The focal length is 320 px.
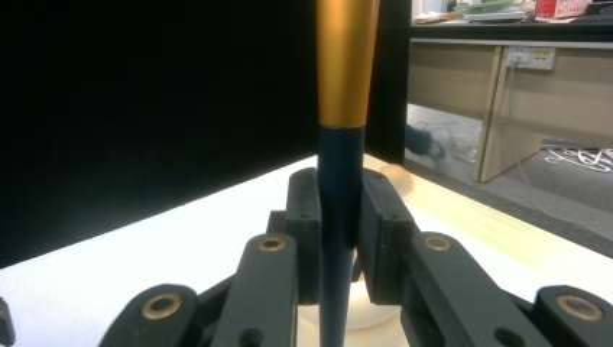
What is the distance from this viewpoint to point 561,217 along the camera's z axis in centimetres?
133.7

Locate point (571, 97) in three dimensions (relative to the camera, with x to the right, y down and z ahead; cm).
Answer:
(101.0, -28.8, 118.5)

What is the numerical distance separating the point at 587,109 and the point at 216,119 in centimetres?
138.6

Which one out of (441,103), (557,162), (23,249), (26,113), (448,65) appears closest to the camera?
(26,113)

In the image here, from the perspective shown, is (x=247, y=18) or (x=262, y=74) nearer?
(x=247, y=18)

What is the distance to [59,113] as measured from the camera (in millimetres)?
379

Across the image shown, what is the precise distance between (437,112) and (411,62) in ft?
3.347

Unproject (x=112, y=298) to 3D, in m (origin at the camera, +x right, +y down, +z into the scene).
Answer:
(-0.199, 0.128, 0.320)

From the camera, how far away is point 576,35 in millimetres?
735

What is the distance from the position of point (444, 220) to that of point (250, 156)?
12.47 inches

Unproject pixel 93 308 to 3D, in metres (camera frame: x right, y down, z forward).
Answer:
(-0.211, 0.134, 0.310)

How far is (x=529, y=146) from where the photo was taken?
1.723 m

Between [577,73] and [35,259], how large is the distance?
5.250 ft

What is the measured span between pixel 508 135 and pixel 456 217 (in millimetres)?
1344

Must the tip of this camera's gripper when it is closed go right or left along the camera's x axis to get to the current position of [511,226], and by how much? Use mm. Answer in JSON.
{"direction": "right", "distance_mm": 245}

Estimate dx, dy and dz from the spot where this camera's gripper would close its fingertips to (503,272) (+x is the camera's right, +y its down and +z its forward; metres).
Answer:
(0.182, 0.089, 0.189)

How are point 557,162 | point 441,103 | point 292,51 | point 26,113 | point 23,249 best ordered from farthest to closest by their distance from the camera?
1. point 557,162
2. point 441,103
3. point 292,51
4. point 23,249
5. point 26,113

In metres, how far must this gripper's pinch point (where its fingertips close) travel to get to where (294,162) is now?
0.482

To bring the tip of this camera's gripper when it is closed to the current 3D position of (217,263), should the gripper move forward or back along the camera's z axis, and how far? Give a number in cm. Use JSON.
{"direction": "forward", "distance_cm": 23.8}

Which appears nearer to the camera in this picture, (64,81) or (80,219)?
(64,81)

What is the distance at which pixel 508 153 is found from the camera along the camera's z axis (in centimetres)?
159.3

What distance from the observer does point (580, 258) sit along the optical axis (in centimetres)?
33.2

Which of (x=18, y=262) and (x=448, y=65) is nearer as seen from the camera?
(x=18, y=262)

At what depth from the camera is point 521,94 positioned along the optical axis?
1295 millimetres

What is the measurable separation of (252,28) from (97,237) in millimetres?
365

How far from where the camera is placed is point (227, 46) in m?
0.459

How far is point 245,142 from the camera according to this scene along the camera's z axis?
0.523 m
